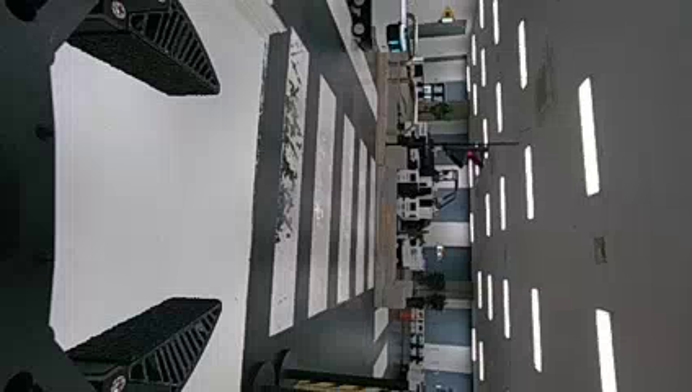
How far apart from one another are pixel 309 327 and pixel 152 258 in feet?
6.50

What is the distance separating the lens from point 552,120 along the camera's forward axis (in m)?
5.00

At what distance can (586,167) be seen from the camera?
3790mm

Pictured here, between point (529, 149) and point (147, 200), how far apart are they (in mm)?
6213

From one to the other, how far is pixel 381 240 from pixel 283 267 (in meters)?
4.55

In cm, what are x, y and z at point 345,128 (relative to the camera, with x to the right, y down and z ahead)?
(-7.7, -80.1, 429.0)

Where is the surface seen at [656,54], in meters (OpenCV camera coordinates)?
(2.323, -1.064, 2.677)

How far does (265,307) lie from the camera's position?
7.455 ft

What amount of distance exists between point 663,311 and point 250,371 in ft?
9.65

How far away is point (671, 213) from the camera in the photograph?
2499 mm

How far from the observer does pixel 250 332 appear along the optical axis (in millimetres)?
2085

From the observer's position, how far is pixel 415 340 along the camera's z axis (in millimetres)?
13868

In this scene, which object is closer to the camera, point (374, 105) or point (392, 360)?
point (374, 105)

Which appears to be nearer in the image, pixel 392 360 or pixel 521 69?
pixel 521 69

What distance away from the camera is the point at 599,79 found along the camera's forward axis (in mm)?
3589

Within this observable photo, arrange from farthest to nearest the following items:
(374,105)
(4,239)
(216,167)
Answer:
1. (374,105)
2. (216,167)
3. (4,239)

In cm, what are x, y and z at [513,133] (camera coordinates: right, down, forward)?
(336.9, -128.1, 736.0)

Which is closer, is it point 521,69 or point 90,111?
point 90,111

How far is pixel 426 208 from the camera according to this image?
9.90 m

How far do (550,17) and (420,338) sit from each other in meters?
11.98

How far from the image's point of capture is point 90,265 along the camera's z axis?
1.11 m

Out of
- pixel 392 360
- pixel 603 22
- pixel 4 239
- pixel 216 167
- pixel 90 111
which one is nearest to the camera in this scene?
pixel 4 239

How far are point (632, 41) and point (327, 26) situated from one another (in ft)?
9.01
